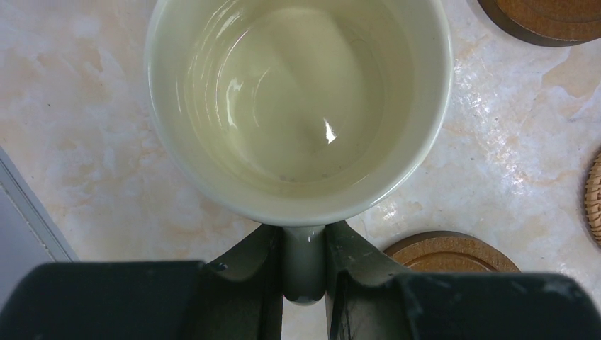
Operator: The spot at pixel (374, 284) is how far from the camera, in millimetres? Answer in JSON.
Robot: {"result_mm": 55}
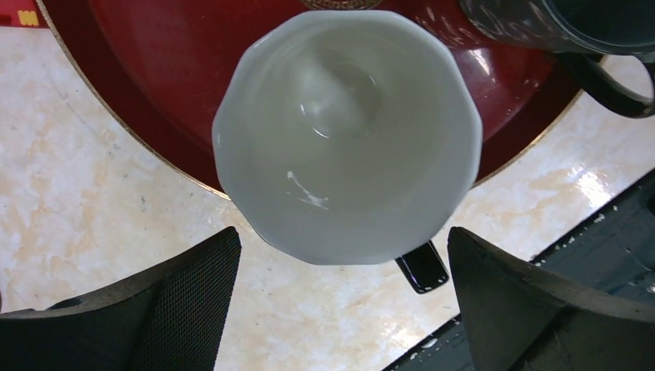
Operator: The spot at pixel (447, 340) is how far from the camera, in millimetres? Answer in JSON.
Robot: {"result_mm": 287}
